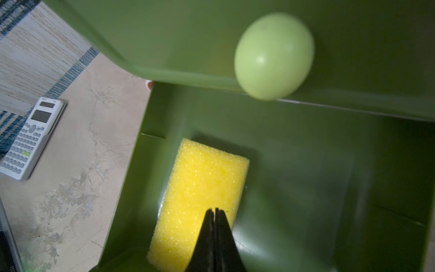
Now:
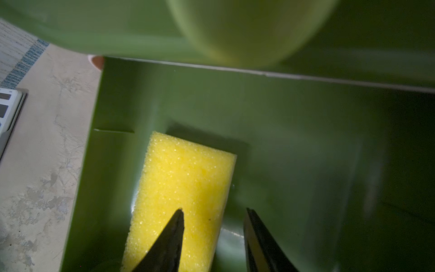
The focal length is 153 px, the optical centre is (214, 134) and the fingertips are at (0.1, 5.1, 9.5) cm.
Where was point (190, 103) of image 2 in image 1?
[212, 116]
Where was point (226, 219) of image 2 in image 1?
[239, 213]
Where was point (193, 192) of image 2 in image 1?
[213, 188]
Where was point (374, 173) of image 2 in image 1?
[365, 179]
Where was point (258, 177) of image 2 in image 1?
[267, 180]
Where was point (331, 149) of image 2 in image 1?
[329, 159]
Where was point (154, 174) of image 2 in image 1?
[182, 172]
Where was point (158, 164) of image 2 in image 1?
[186, 165]
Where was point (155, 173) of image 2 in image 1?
[183, 172]
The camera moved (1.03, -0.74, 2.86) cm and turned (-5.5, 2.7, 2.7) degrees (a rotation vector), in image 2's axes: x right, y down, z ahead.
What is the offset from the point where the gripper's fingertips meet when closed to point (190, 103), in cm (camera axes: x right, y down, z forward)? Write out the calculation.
Match in image 1: (212, 116)
Lens distortion: small, but non-square pixels can throw off triangulation
Depth: about 13.5 cm
Right of the camera: about -2.2 cm
Down from the camera: about -2.6 cm
Offset = (right, down, depth) - fingertips = (-2.2, -2.6, 13.5) - (0.1, 5.1, 9.5) = (-2.3, -7.7, 4.0) cm
Would closing now pinch that exact spot? no
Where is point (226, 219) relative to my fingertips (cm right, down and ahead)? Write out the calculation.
Match in image 1: (239, 213)
Lens distortion: small
Corrected for the turn = (239, 213) rotated by (5.5, -2.7, -2.7) degrees = (234, 194)
Parallax in y = 194 - 219 = -25 px
Pixels from centre = 194 - 134 = 60 px
Depth = (focal length * move down - pixels from centre * move ahead) / parallax = (153 * (-0.74) - 60 * 2.86) / (-25) = (-113.22 - 171.6) / (-25) = -284.82 / (-25) = 11.4 cm
Right of the camera: about 0.9 cm
Down from the camera: about 5.9 cm
Offset = (right, down, depth) - fingertips = (0.9, 5.9, 11.4) - (0.1, 5.1, 9.5) = (0.8, 0.8, 1.9) cm
Would closing now pinch that exact spot? maybe
